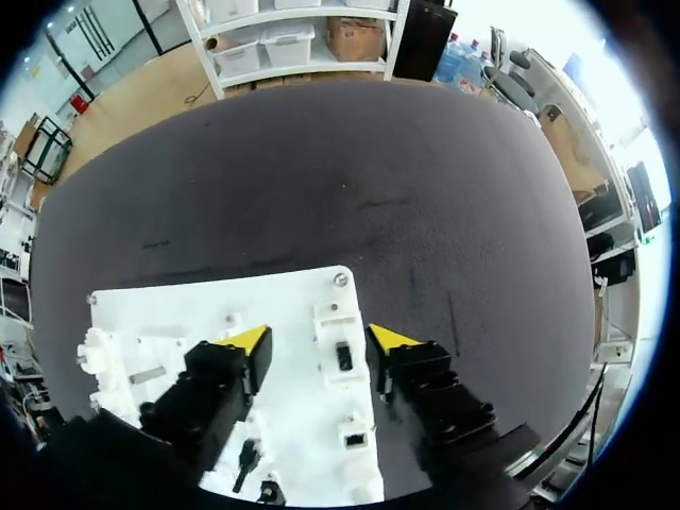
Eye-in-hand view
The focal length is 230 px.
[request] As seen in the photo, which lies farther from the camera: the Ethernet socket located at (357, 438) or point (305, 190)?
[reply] point (305, 190)
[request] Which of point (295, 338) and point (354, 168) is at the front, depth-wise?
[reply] point (295, 338)
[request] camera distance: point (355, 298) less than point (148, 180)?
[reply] yes
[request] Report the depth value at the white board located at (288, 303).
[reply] about 6.1 inches
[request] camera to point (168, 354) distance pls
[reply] about 5.4 inches
